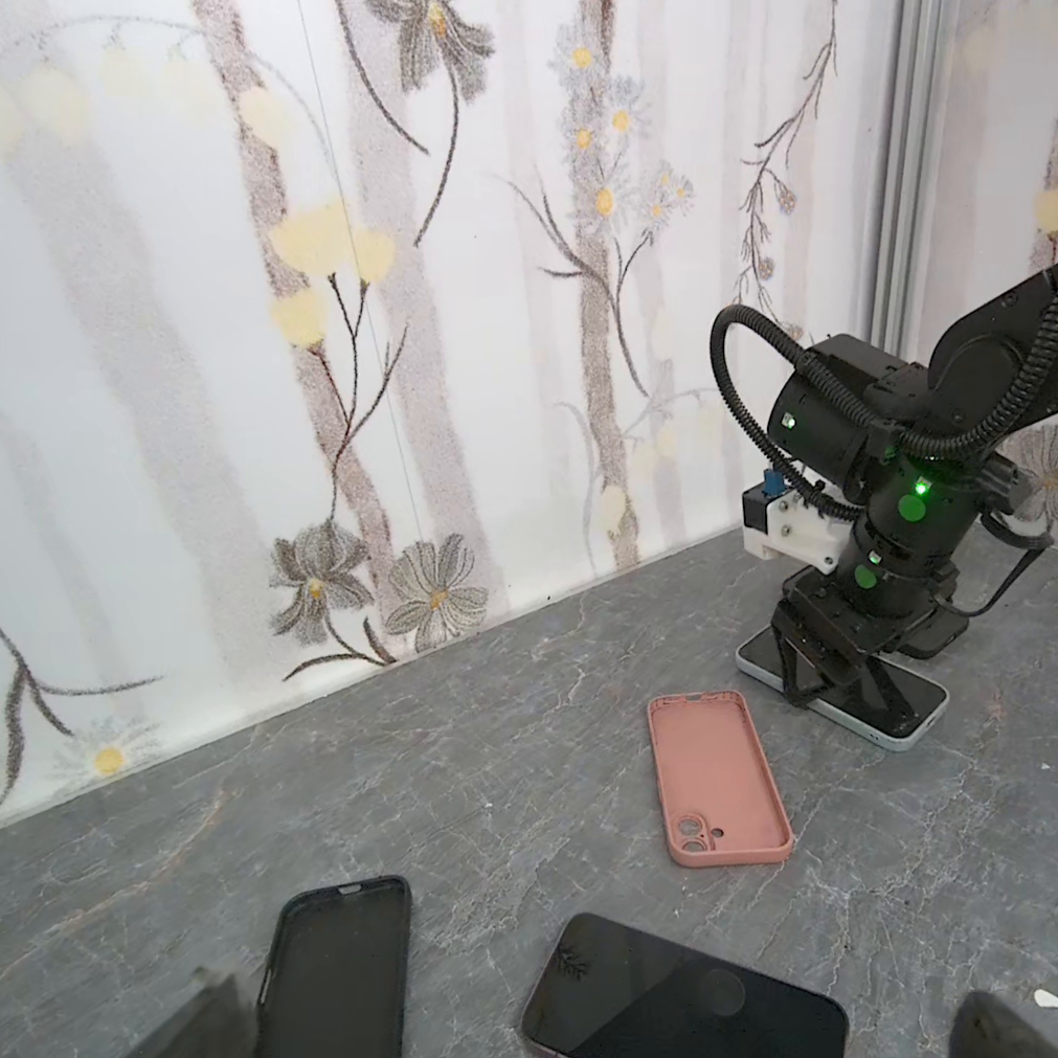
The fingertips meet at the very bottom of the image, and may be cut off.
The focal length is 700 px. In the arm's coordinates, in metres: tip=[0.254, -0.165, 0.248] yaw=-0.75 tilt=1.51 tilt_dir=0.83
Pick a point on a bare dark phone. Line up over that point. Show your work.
Bare dark phone: pixel (690, 1035)
Where the gripper would land: below the image
Offset right in the image ≈ 0.028 m
Offset up in the image ≈ 0.138 m
Image right, in the arm's axes = (cos(yaw), sin(yaw)) = (cos(-0.75), sin(-0.75)) = (0.732, -0.682)
Image up, in the arm's axes = (-sin(yaw), cos(yaw)) = (0.682, 0.732)
Move = offset right × image right + offset up × image up = 0.028 × (0.732, -0.682) + 0.138 × (0.682, 0.732) = (0.115, 0.082) m
Target = tip + move = (0.254, -0.165) + (0.115, 0.082) = (0.369, -0.083) m
Distance to move = √(0.115² + 0.082²) = 0.141 m
Lined up before the move (within 0.02 m)? 0.141 ≥ 0.02, so no
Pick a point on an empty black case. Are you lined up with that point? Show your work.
Empty black case: pixel (331, 1017)
Where the gripper would land: below the image
Offset right in the image ≈ -0.152 m
Offset up in the image ≈ 0.159 m
Image right, in the arm's axes = (cos(yaw), sin(yaw)) = (cos(-0.75), sin(-0.75)) = (0.732, -0.682)
Image up, in the arm's axes = (-sin(yaw), cos(yaw)) = (0.682, 0.732)
Move = offset right × image right + offset up × image up = -0.152 × (0.732, -0.682) + 0.159 × (0.682, 0.732) = (-0.003, 0.220) m
Target = tip + move = (0.254, -0.165) + (-0.003, 0.220) = (0.251, 0.055) m
Distance to move = √((-0.003)² + 0.220²) = 0.220 m
Lined up (within 0.02 m)? 0.220 ≥ 0.02, so no
